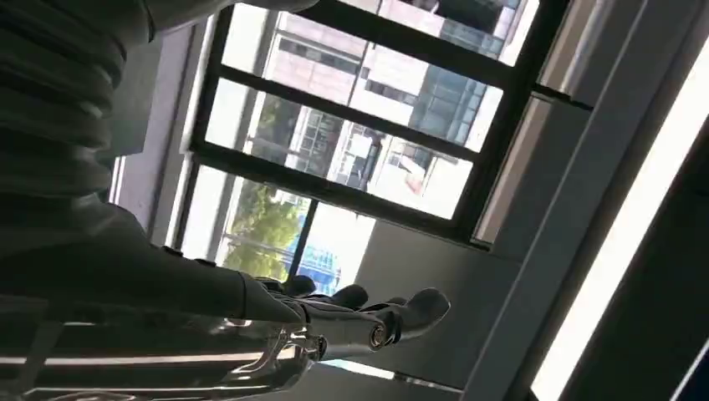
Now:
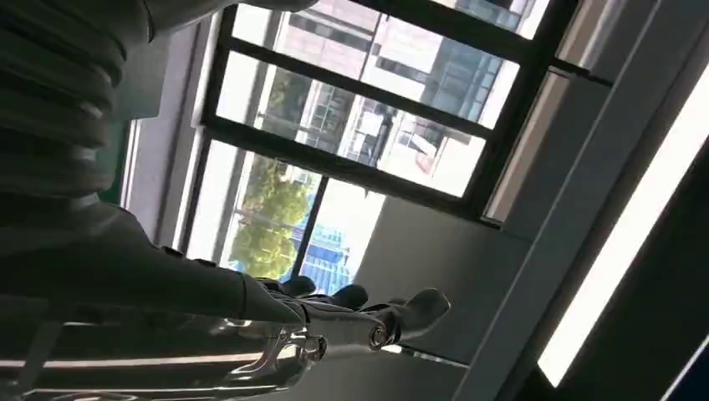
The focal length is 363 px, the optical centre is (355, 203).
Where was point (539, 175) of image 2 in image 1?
[526, 196]
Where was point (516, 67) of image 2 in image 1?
[500, 92]
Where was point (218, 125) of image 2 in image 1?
[207, 151]
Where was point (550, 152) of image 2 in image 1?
[536, 173]
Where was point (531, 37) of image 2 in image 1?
[513, 64]
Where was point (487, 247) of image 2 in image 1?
[478, 268]
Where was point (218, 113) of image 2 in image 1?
[207, 138]
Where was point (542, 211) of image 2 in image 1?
[530, 232]
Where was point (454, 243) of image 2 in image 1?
[444, 265]
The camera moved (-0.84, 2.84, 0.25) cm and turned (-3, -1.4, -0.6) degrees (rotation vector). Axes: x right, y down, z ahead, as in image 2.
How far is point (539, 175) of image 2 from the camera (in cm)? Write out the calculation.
Match in image 1: (526, 196)
Lens distortion: small
With the camera's turn undone = (526, 196) rotated by (3, 1.4, 0.6) degrees = (538, 179)
Disparity in y = 179 - 175 = 4 px, too small to triangulate
Depth ≈ 257.9 cm
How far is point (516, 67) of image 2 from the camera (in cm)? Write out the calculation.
Match in image 1: (500, 92)
Lens distortion: small
With the camera's turn undone = (500, 92) rotated by (3, 1.4, 0.6) degrees = (514, 71)
Disparity in y = 71 - 67 = 4 px, too small to triangulate
Depth ≈ 248.5 cm
